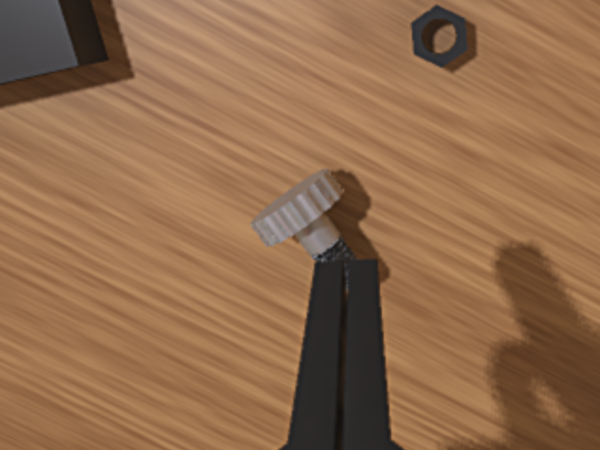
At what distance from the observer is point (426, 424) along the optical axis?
9.80 inches

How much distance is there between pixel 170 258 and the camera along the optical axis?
246mm

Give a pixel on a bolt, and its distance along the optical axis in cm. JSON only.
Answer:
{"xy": [307, 219], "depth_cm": 20.5}

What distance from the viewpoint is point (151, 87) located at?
0.752ft

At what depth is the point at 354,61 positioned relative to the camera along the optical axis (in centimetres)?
21.6

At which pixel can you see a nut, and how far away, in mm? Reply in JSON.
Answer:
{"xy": [452, 49], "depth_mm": 201}

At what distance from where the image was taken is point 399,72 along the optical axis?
0.704 ft

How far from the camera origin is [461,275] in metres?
0.231
